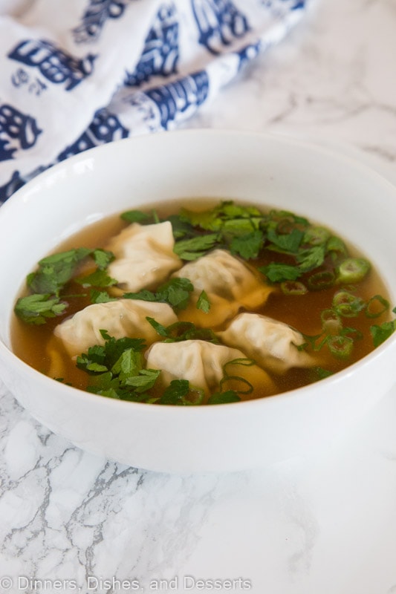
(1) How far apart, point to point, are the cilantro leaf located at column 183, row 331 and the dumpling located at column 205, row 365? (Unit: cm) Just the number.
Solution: 3.0
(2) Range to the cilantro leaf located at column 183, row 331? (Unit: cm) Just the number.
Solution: 45.3
